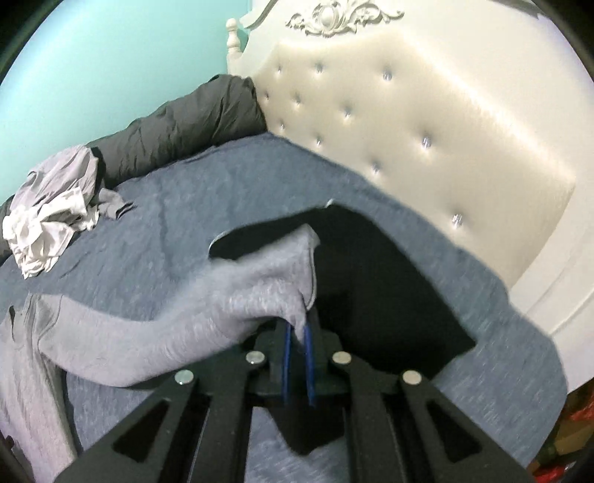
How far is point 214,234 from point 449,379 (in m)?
0.435

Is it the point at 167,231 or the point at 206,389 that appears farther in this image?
the point at 167,231

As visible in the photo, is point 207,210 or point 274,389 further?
point 207,210

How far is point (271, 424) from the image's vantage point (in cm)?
18.7

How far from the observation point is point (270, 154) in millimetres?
594

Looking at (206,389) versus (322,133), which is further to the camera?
(322,133)

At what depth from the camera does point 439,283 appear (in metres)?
0.279

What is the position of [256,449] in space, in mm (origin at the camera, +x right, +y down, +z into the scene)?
(-39, 197, 168)

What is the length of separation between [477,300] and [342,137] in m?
0.412

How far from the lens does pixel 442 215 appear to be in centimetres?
32.6

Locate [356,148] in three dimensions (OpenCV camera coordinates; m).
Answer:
(0.129, -0.224, 0.428)

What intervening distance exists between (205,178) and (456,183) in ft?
1.872

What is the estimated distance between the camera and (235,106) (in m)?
0.627

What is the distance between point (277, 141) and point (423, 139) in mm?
477

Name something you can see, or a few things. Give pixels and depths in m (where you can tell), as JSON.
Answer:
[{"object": "blue bed cover", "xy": [193, 207], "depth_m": 0.466}, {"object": "black garment", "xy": [386, 297]}, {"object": "cream tufted headboard", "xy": [408, 111], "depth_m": 0.283}]

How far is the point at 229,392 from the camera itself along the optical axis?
0.060 m

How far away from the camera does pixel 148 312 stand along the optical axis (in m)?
0.289

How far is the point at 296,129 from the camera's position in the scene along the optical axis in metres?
0.577
